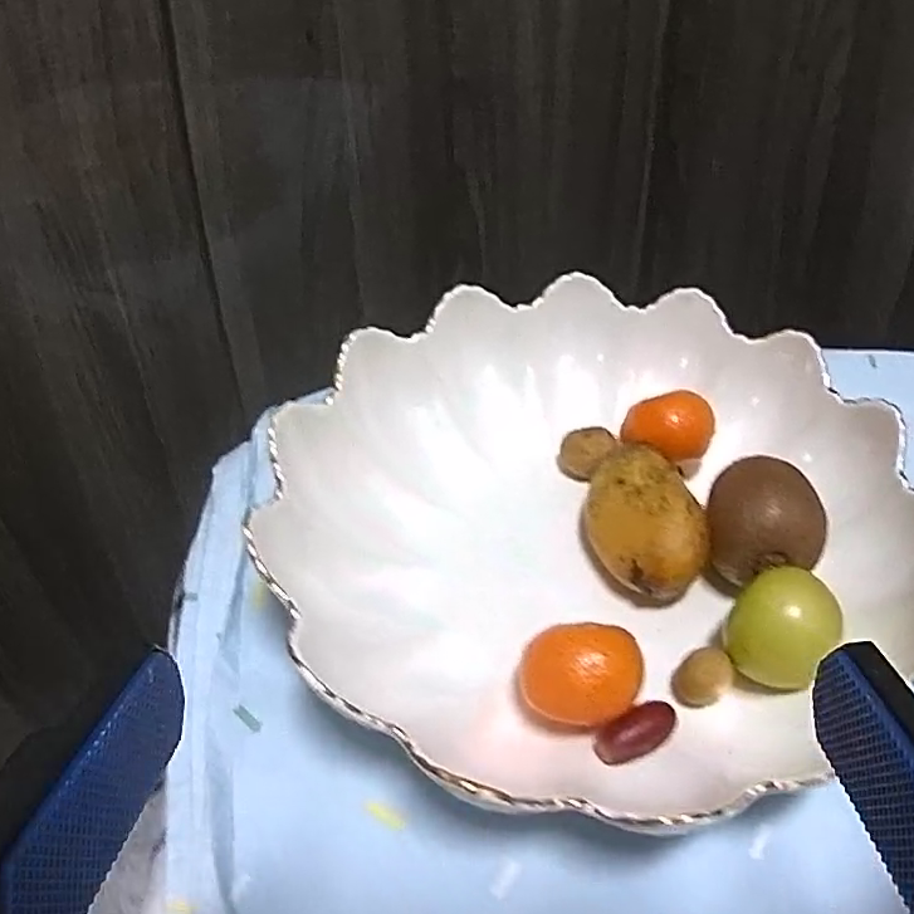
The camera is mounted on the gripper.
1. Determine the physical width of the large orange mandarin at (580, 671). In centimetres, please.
4.5cm
